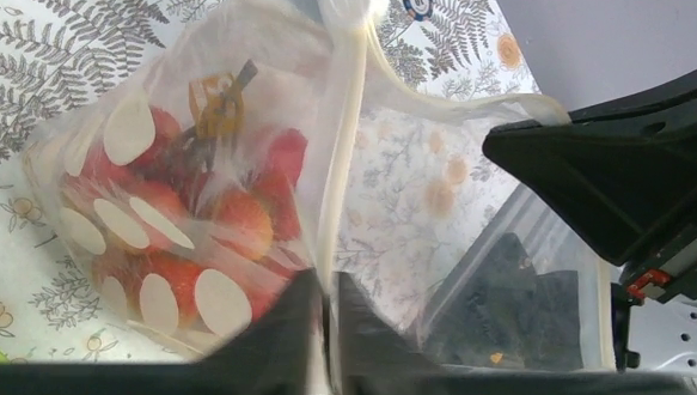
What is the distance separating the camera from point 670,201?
19.3 cm

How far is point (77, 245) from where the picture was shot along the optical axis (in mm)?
292

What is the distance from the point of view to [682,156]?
0.181 metres

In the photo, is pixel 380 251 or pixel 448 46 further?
pixel 448 46

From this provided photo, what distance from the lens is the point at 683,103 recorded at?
0.187m

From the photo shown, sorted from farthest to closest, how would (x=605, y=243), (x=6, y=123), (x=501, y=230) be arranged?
(x=501, y=230) → (x=6, y=123) → (x=605, y=243)

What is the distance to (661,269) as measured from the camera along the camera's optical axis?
19.9 centimetres

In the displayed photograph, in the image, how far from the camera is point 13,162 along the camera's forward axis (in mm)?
296

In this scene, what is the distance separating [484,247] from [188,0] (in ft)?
1.201

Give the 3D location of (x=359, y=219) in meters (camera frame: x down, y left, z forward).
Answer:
(0.019, -0.009, 0.447)

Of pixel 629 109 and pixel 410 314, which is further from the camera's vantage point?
pixel 410 314

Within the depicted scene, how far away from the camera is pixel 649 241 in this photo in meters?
0.206

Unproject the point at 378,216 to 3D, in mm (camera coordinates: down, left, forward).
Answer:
(17, -26, 461)

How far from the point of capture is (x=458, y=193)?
528 mm

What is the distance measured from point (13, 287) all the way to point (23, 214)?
4.3cm

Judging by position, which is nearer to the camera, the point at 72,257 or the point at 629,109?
the point at 629,109

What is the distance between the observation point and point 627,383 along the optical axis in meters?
0.033

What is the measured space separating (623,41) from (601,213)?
1.499 feet

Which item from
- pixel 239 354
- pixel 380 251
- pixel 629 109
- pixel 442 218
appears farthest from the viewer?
pixel 442 218

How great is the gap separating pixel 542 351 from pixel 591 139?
0.897ft

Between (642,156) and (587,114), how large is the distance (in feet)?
0.108

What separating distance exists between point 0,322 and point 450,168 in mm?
400

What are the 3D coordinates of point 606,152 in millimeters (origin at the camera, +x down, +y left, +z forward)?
(-17, -100, 202)
